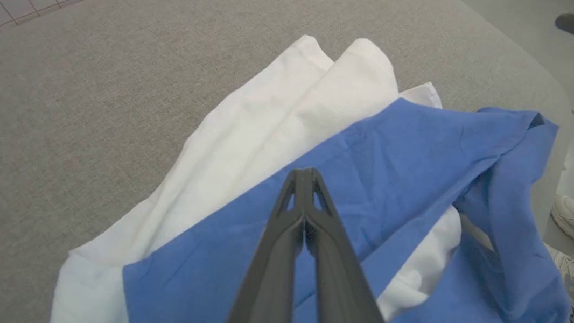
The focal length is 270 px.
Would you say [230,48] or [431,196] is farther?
[230,48]

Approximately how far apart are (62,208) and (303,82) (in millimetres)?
187

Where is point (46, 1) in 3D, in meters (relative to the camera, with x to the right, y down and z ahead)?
(-0.565, -0.375, 0.593)

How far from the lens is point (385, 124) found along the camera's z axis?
189mm

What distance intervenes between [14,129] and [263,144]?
6.32 inches

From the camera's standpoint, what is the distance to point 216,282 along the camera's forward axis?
0.141m

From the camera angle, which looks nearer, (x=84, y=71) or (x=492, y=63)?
(x=84, y=71)

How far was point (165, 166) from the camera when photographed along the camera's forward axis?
174 mm

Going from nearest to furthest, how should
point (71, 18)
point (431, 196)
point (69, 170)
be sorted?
1. point (69, 170)
2. point (431, 196)
3. point (71, 18)

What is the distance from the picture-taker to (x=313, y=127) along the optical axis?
7.86 inches

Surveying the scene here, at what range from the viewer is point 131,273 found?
0.136 metres

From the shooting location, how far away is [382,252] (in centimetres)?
15.7

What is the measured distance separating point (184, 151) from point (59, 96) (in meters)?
0.100

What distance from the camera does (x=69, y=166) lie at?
0.162m

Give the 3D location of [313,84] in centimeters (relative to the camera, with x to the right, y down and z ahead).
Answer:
(2.3, -6.5, 21.9)

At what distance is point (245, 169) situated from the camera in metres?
0.179

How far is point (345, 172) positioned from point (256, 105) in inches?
3.38

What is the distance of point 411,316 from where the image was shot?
16.0 cm

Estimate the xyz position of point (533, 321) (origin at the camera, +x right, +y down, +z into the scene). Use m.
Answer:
(0.167, 0.108, 0.164)

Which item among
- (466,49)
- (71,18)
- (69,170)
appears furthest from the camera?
(466,49)

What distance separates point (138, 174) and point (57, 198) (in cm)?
4.5

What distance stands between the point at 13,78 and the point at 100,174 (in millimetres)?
106
